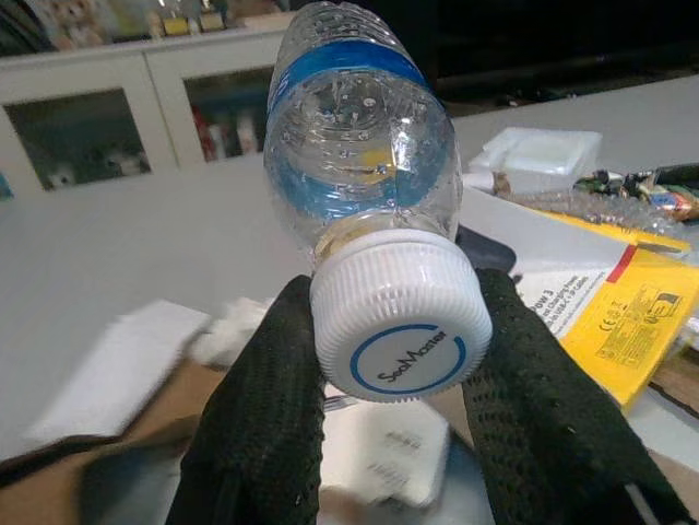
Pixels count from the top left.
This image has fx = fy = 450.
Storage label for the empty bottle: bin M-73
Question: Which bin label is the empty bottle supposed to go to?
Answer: M-73

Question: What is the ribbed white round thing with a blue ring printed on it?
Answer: A bottle cap

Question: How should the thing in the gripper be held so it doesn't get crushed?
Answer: Grip it gently by its rigid cap, since the thin clear plastic can dent easily.

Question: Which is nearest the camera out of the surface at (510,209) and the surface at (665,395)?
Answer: The nearer one is the surface at (665,395).

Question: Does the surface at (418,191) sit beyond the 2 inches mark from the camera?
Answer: Yes

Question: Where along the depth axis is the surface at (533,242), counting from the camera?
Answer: The camera is 10.9 inches from the surface at (533,242).

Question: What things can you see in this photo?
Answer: A clear plastic bottle with a white cap, black gripper fingers, yellow and white packaging, a white cabinet with glass panels, and some clutter on a table.

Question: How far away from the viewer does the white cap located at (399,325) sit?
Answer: I'd say 2.6 inches.

